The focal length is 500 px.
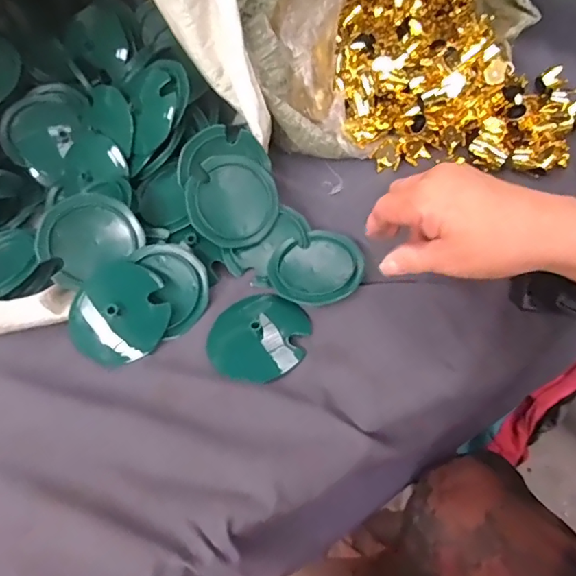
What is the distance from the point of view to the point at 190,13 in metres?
0.407

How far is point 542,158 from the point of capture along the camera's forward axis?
428mm

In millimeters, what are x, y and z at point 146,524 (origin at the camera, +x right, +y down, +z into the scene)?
(-82, 138, 302)

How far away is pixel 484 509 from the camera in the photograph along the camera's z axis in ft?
1.131

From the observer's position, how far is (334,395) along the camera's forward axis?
341 mm

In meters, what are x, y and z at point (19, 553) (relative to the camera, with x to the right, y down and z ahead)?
(-0.153, 0.151, 0.301)

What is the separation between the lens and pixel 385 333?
36.3 centimetres

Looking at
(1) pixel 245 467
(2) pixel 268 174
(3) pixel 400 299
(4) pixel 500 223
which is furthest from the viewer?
(2) pixel 268 174

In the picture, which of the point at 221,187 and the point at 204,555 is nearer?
the point at 204,555

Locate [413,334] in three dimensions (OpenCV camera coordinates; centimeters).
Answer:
(9.2, 3.3, 35.7)

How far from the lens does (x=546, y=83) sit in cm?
50.9

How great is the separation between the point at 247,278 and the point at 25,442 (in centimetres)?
19.0

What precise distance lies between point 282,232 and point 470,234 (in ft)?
0.586

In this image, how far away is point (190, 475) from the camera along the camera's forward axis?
12.46 inches

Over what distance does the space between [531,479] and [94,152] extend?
73.8cm

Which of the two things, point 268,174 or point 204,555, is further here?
point 268,174

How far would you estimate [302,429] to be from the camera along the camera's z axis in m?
0.319

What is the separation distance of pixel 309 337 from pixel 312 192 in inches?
6.31

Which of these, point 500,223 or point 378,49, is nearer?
point 500,223

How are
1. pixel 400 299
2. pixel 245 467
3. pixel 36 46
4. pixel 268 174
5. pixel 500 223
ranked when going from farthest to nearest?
pixel 36 46 > pixel 268 174 > pixel 400 299 > pixel 245 467 > pixel 500 223

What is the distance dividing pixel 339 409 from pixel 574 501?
1.885ft

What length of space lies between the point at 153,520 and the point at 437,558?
7.81 inches

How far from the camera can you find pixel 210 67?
436 millimetres
